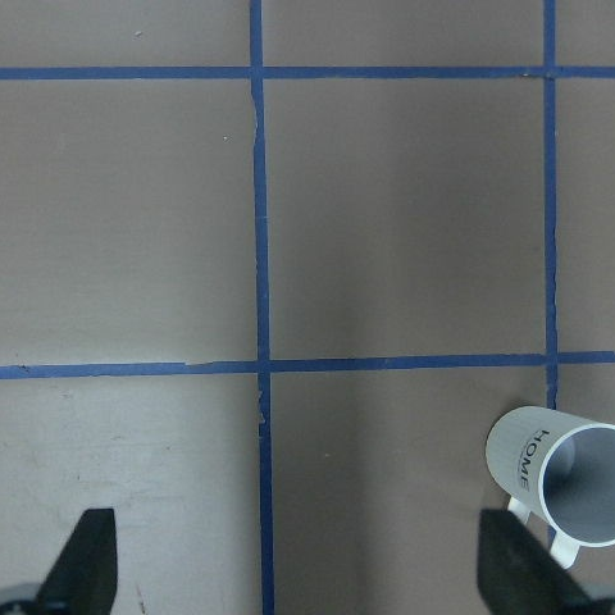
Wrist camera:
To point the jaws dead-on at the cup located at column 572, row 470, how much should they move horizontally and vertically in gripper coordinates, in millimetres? right by 249 mm, down by 109 mm
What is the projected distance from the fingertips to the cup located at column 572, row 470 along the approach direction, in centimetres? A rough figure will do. 31 cm
